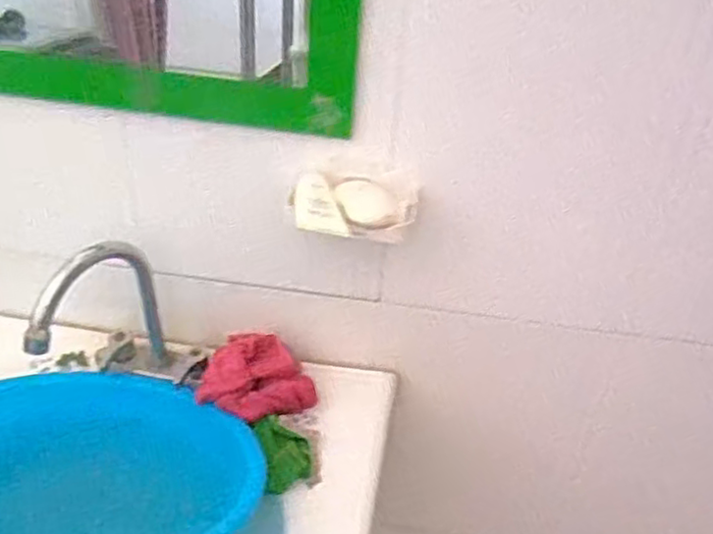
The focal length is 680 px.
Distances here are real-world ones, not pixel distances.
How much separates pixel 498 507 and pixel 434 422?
0.756 feet

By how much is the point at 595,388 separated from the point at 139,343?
36.40 inches

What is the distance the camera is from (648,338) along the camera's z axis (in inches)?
50.17

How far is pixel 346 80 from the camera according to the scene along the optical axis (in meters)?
0.67

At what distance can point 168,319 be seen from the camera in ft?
2.84

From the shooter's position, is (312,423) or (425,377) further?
(425,377)

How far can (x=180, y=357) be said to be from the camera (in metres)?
0.83

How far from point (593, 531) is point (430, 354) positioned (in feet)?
1.61

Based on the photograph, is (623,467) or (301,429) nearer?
(301,429)

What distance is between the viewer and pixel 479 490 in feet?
4.91

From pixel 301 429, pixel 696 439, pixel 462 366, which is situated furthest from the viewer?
pixel 462 366

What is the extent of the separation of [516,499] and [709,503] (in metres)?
0.38

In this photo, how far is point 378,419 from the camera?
82.6 cm

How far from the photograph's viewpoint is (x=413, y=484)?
1504mm

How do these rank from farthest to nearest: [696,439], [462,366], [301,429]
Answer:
[462,366] → [696,439] → [301,429]

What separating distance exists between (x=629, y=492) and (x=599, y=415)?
16.1 centimetres

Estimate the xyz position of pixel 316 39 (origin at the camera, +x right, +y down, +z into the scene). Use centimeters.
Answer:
(-3.9, -22.3, 66.3)

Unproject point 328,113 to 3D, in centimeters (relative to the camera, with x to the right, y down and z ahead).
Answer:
(-2.9, -15.7, 69.2)

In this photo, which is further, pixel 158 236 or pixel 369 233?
pixel 158 236

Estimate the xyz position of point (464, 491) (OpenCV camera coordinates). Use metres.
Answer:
(0.239, 0.498, 1.499)

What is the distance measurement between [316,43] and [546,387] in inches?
39.31

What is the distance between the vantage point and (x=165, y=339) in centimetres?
86.5

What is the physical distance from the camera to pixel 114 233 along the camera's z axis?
0.83 m
